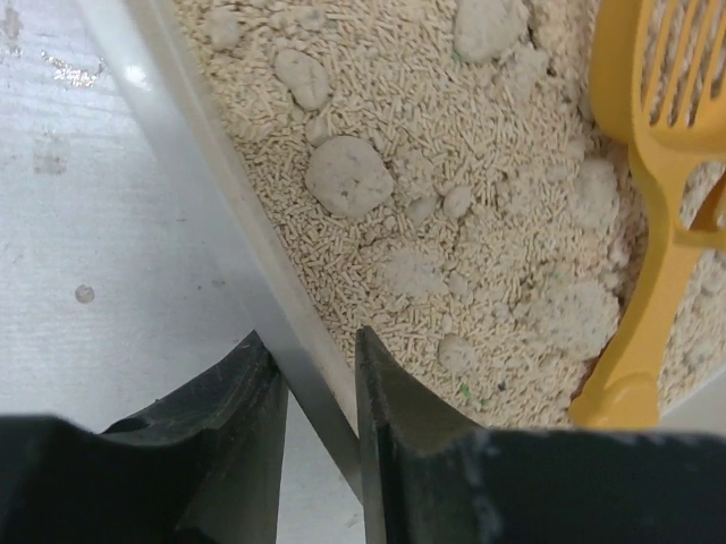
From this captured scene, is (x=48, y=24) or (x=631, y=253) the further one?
(x=631, y=253)

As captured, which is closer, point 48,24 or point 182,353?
point 48,24

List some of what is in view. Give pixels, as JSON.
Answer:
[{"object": "litter box", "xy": [238, 227]}]

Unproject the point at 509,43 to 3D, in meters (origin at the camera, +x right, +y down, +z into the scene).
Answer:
(0.052, -0.081, 0.178)

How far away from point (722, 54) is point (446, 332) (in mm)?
143

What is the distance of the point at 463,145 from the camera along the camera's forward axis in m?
0.183

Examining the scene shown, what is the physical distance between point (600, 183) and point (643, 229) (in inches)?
1.18

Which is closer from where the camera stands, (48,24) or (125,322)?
(48,24)

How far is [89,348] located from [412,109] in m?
0.148

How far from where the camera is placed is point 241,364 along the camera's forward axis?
0.105 metres

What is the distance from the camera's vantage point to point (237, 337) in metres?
0.194

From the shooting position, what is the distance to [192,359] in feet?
0.625

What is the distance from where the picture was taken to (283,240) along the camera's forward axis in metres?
0.172

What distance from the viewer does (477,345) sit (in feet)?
0.672

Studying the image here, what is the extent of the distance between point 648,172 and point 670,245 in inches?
1.33

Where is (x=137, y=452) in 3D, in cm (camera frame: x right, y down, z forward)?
(-2.0, 1.6, 4.2)

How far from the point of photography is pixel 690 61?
0.603ft

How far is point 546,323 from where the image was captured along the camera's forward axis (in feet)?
0.689
